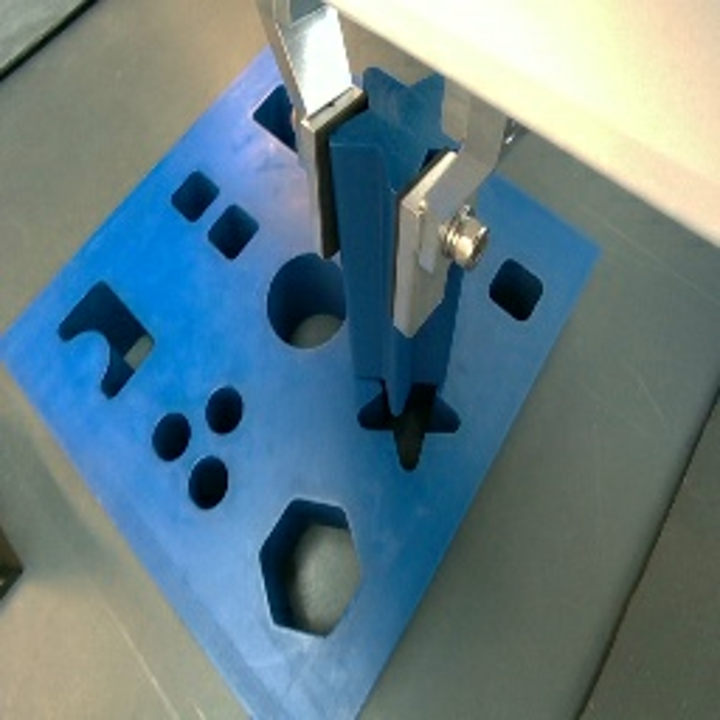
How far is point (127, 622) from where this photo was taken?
228 mm

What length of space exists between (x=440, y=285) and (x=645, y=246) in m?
0.231

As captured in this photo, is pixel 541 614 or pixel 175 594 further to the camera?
pixel 541 614

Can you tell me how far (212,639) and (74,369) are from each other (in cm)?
12.6

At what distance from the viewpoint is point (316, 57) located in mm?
122

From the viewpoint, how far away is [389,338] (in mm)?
156

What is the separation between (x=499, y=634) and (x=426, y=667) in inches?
1.51

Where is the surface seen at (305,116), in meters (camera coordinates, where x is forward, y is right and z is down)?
(0.125, -0.013, -0.052)

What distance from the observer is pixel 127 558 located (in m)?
0.239

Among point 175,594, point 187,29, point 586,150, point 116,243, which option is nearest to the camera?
point 586,150

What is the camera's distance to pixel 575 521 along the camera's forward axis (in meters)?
0.230

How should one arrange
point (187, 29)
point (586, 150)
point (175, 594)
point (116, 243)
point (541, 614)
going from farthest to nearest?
1. point (187, 29)
2. point (116, 243)
3. point (541, 614)
4. point (175, 594)
5. point (586, 150)

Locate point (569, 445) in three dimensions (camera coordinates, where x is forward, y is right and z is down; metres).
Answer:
(0.243, 0.121, 0.036)

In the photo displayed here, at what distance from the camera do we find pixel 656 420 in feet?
0.804

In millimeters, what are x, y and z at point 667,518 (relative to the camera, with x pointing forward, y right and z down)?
(219, 159, 60)

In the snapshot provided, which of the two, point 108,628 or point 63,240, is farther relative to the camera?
point 63,240

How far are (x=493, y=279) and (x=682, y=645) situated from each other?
5.88 inches

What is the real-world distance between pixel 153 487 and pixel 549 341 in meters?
0.193

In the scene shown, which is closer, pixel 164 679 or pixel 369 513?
pixel 369 513

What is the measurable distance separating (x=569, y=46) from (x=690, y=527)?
0.222 meters

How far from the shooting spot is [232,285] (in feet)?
0.763

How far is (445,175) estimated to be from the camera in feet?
0.347

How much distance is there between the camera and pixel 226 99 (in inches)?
10.90
